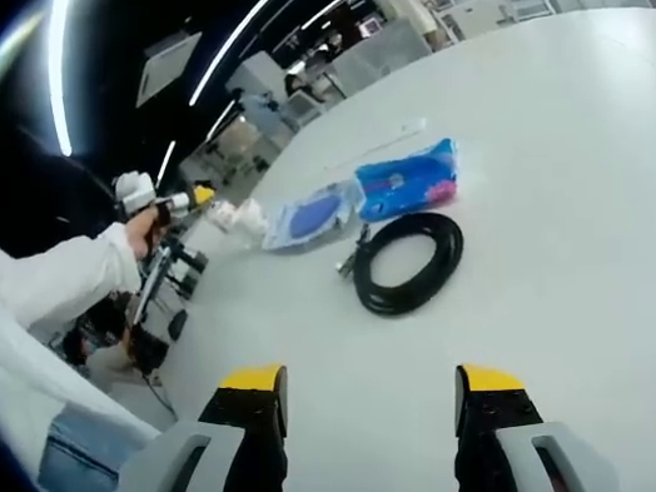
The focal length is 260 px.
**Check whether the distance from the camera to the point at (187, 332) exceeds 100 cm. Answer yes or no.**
no

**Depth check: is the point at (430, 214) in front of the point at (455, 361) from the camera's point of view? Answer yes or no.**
no

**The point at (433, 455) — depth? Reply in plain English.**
Looks like 11.5 cm.

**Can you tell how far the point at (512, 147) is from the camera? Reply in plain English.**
It's 21.7 cm away.

